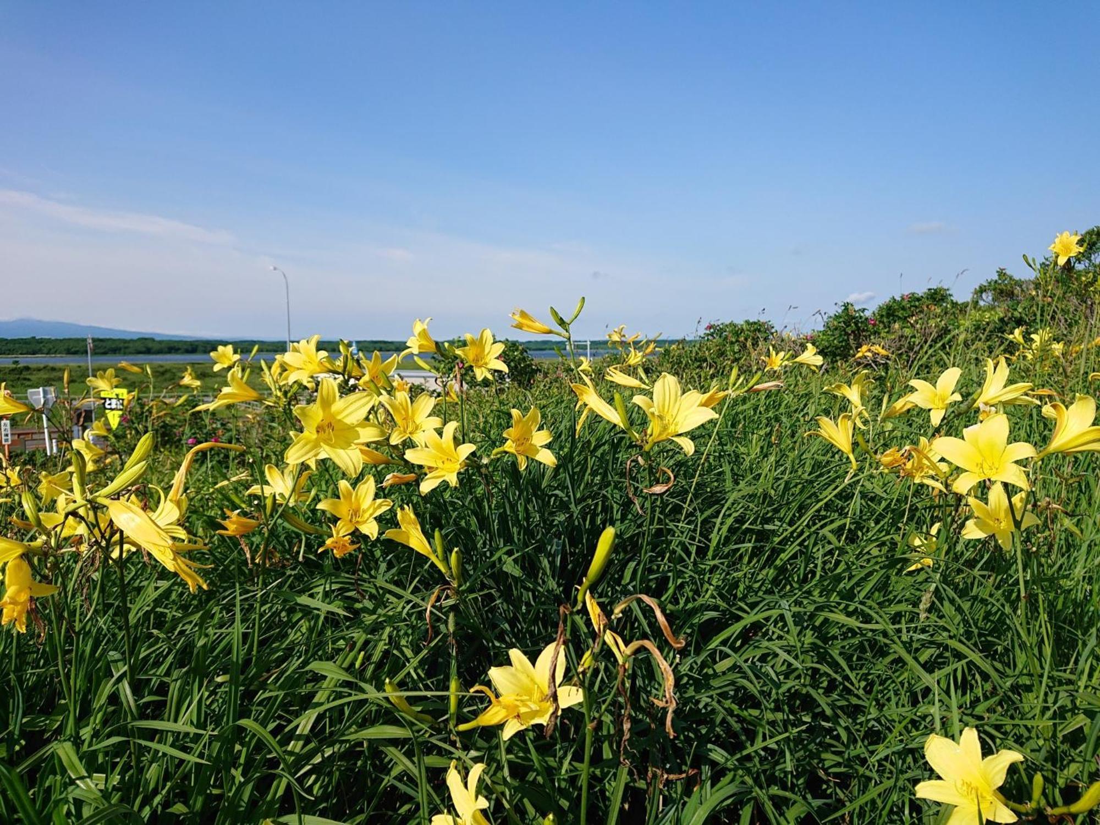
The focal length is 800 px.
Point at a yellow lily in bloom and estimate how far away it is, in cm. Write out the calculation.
Pixel: (526, 692)
Endpoints: (458, 729), (564, 665)
Span in pixels = √((564 − 458)² + (729 − 665)²) = 124 px
Physical span ≈ 9.5 cm
Depth = focal length × physical span / span in pixels = 800 × 9.5 / 124 = 61.3 cm
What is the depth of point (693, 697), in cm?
80.3
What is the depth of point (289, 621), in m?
0.915
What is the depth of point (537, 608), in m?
0.894
